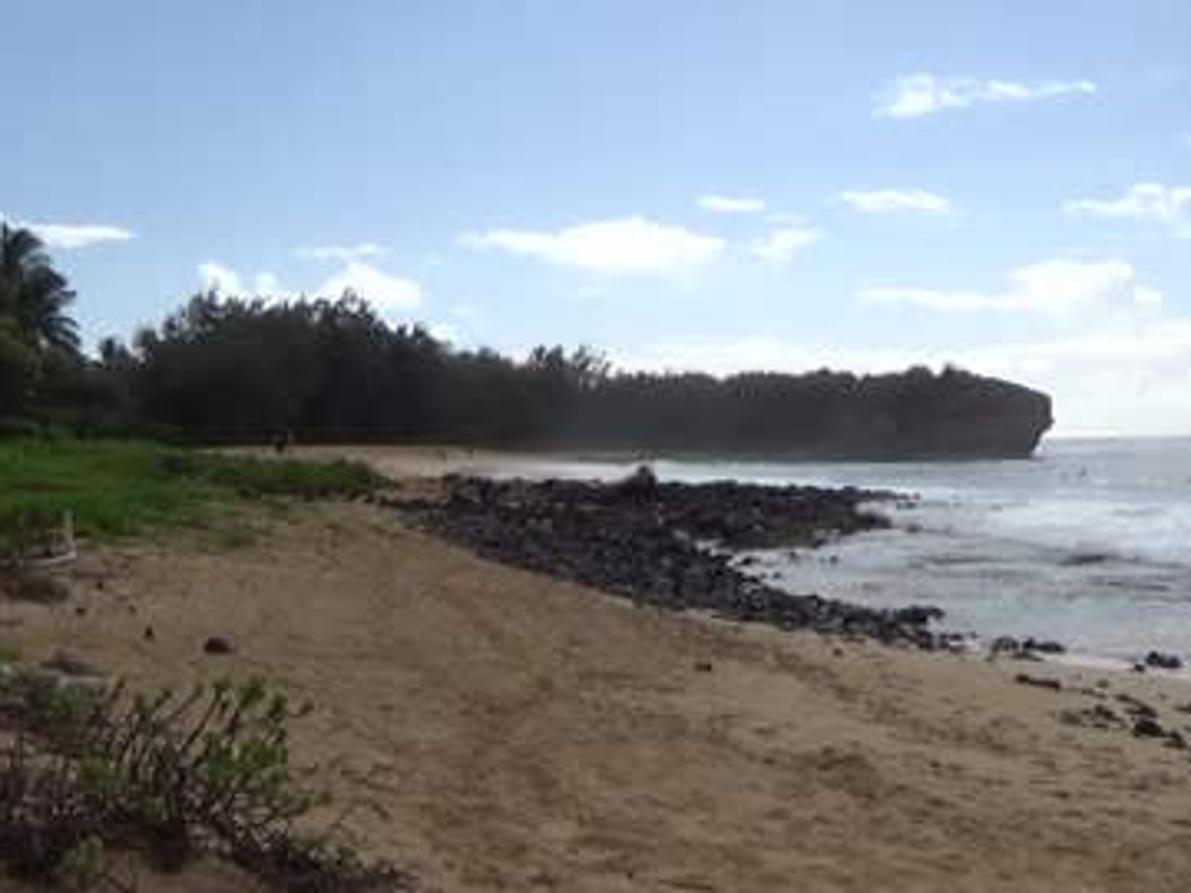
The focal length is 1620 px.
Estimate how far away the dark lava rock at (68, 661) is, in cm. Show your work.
Edge pixels: (47, 658), (101, 675)
Actual size ≈ 27.0 cm
Size in pixels = sqrt((101 - 47)^2 + (675 - 658)^2) = 57 px
Depth = focal length * actual size / size in pixels = 1620 * 27.0 / 57 = 767.4 cm
